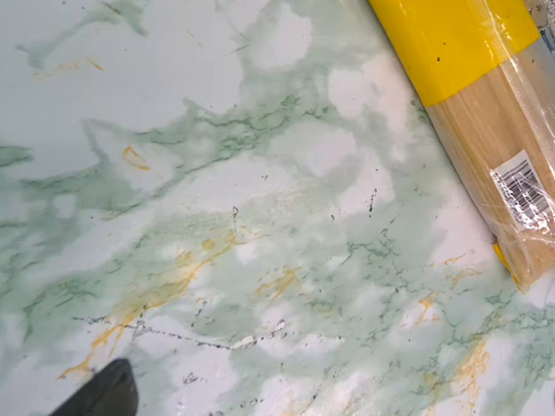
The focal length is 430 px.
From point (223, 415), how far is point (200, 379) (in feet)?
0.057

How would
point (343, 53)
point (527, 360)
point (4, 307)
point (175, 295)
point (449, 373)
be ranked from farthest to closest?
1. point (527, 360)
2. point (449, 373)
3. point (343, 53)
4. point (175, 295)
5. point (4, 307)

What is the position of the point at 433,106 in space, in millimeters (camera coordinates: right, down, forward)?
(89, -54, 229)

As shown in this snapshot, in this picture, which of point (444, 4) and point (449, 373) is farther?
point (449, 373)

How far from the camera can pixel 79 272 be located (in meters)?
0.179

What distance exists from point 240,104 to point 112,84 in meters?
0.054

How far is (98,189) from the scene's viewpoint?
0.180 m

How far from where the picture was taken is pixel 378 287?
22.9 cm

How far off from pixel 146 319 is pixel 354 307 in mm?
96

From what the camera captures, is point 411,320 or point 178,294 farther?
point 411,320

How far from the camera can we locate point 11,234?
0.171 meters

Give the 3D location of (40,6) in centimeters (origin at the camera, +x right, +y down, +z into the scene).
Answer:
(-9.0, -7.4, 17.2)

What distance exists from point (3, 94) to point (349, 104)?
0.488 ft

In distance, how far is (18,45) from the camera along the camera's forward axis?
170 millimetres

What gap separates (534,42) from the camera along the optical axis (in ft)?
0.699

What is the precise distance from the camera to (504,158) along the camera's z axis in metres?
0.224

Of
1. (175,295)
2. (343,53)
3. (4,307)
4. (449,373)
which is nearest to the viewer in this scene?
(4,307)

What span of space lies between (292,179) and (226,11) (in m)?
0.081

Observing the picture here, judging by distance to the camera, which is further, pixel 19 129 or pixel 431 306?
pixel 431 306

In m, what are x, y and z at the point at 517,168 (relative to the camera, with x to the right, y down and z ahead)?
(0.135, -0.020, 0.225)

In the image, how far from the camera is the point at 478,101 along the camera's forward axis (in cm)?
21.8

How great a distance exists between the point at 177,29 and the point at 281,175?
0.254 ft

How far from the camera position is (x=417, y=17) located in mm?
213
